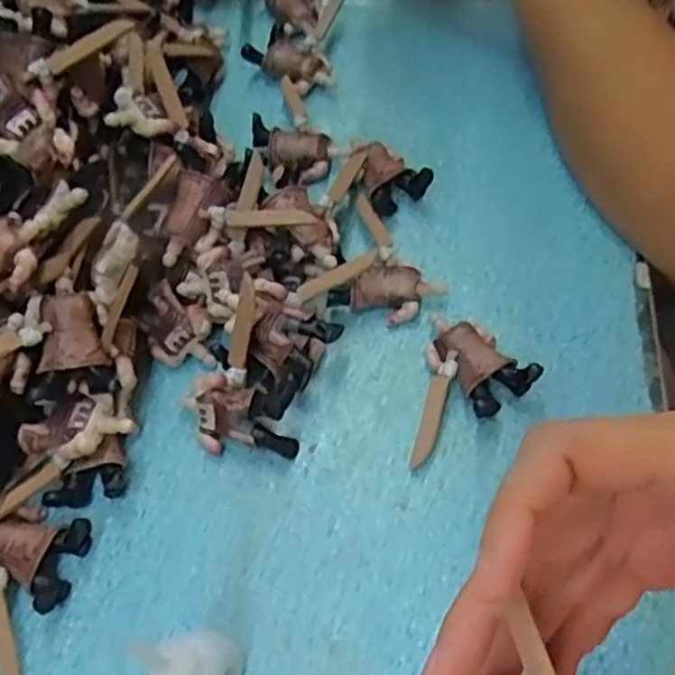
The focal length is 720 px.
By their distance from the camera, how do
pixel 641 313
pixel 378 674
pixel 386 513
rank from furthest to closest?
pixel 641 313 → pixel 386 513 → pixel 378 674

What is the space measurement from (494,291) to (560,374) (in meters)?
0.06

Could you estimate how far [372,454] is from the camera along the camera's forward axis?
339 millimetres

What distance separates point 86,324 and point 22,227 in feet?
0.16

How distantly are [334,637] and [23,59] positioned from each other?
29.9cm

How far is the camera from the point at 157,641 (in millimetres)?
302

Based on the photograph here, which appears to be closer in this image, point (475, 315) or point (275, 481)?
point (275, 481)

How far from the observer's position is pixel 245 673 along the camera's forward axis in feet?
0.96

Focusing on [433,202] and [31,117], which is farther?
[433,202]

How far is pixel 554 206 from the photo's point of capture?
0.41 metres

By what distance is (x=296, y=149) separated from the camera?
419mm

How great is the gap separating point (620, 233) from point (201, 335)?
8.99 inches

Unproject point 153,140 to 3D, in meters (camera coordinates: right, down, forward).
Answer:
(-0.095, -0.102, 0.373)

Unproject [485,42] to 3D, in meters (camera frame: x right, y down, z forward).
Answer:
(0.095, -0.191, 0.465)

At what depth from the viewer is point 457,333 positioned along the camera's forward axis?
35.0 cm

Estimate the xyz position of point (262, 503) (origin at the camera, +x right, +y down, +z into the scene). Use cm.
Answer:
(-3.5, 7.6, 33.0)

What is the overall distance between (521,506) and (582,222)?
26.9 centimetres

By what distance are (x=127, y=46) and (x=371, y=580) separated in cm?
31.1

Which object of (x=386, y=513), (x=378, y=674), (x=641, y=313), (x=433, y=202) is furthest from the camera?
(x=433, y=202)

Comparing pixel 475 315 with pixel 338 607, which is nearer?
pixel 338 607

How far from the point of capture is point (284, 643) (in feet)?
0.98

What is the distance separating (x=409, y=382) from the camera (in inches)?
14.04

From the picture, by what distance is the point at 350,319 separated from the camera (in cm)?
37.6
